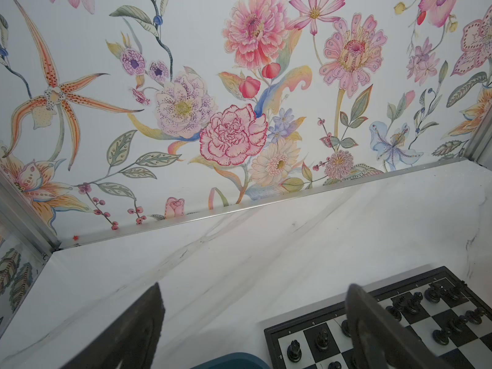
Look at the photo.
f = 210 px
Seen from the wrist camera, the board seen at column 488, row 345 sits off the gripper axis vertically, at 8.1 inches down.
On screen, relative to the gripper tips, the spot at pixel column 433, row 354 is lower.
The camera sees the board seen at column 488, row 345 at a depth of 10.3 inches.
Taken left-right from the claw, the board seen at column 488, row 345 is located 11.7 inches right.
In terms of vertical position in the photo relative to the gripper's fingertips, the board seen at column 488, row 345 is further down.
